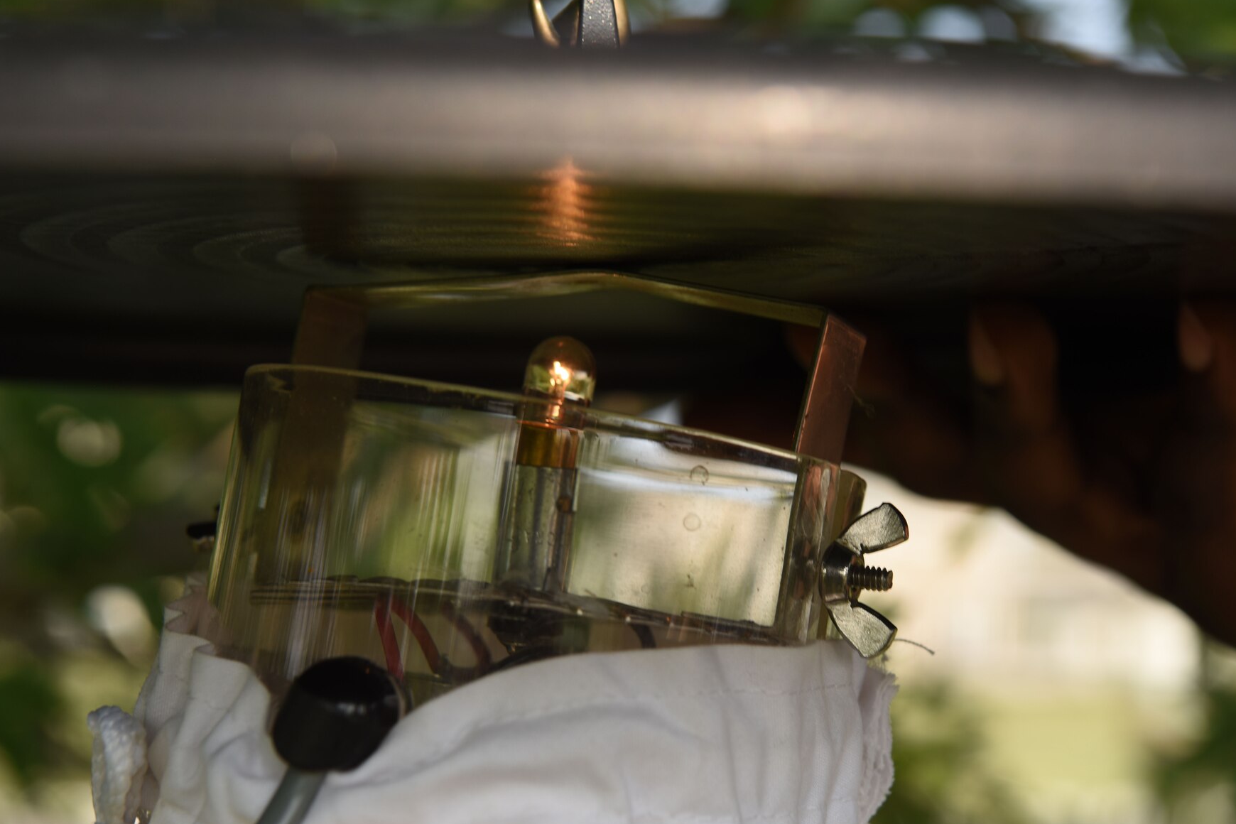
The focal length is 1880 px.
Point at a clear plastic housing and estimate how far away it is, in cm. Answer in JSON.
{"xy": [496, 532], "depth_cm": 27.4}
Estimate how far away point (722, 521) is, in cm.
27.6
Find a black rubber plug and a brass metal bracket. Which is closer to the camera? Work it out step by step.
Black rubber plug: at (337, 715), depth ≈ 25.0 cm
Brass metal bracket: at (820, 396), depth ≈ 29.5 cm
Depths: 25.0 < 29.5
Closer: black rubber plug
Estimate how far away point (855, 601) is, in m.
0.295
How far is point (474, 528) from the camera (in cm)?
27.3
